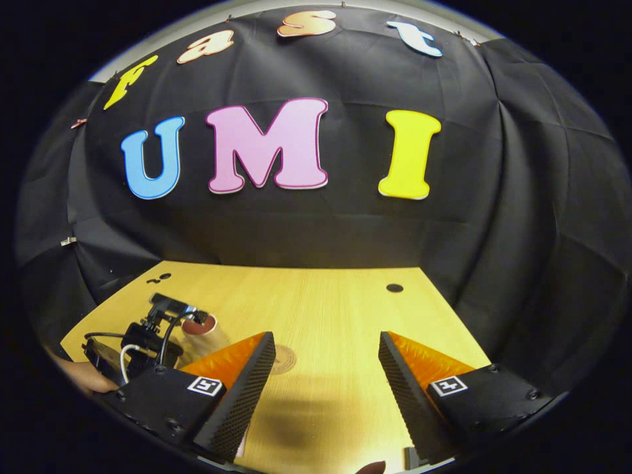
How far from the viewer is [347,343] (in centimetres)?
38.3

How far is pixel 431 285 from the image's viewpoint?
57.7cm

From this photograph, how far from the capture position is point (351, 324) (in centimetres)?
44.4

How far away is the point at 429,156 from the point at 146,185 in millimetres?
982

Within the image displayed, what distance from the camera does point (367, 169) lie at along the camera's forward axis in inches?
22.68

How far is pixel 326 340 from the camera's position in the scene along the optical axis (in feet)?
1.301

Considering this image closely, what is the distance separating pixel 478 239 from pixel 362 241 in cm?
45.9

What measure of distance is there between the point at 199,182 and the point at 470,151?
2.961 ft

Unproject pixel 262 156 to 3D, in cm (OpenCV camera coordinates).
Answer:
(-15.7, -26.7, 56.1)

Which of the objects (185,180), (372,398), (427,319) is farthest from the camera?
(185,180)

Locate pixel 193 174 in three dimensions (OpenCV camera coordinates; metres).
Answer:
(-0.397, -0.234, 0.577)

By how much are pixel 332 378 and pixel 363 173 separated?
1.909ft

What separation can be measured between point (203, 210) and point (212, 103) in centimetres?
41.0

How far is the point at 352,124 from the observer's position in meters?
0.520

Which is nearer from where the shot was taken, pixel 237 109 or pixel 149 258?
pixel 237 109

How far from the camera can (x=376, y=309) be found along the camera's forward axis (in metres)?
0.494

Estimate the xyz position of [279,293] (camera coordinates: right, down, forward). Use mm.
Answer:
(-108, 188, 596)

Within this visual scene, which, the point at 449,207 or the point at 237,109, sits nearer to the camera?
the point at 237,109

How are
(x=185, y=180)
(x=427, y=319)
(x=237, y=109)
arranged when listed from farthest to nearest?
1. (x=185, y=180)
2. (x=237, y=109)
3. (x=427, y=319)

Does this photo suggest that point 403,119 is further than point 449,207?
No

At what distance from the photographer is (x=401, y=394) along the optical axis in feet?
0.241

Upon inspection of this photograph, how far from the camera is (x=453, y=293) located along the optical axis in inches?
28.41

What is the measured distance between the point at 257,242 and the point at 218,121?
474 mm
